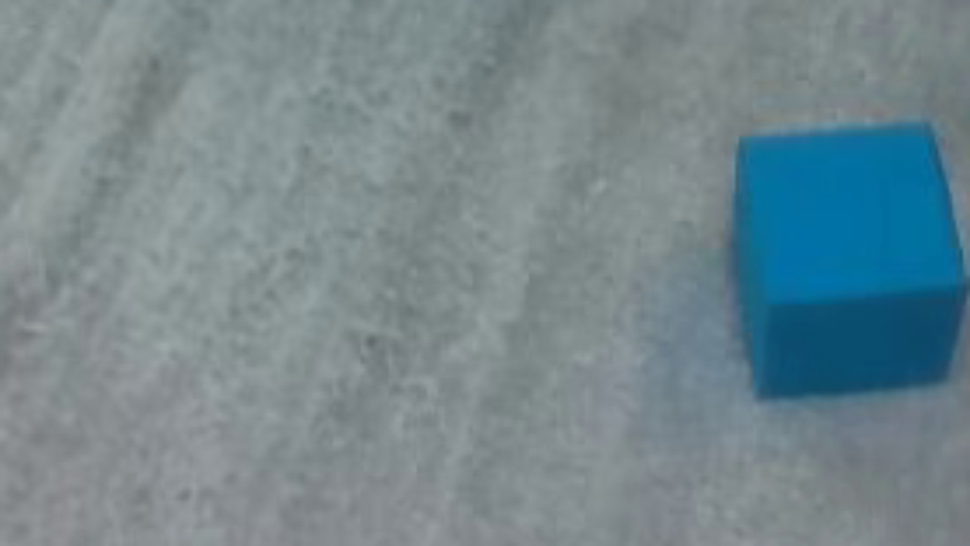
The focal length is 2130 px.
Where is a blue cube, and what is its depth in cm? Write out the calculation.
Pixel: (852, 257)
Opposite edges: (839, 129), (860, 391)
Size in pixels = sqrt((860 - 839)^2 + (391 - 129)^2) = 263 px
Actual size: about 5.7 cm
Depth = focal length * actual size / size in pixels = 2130 * 5.7 / 263 = 46.2 cm
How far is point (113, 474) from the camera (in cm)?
44.8
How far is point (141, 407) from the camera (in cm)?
45.6
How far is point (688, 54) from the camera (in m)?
0.505
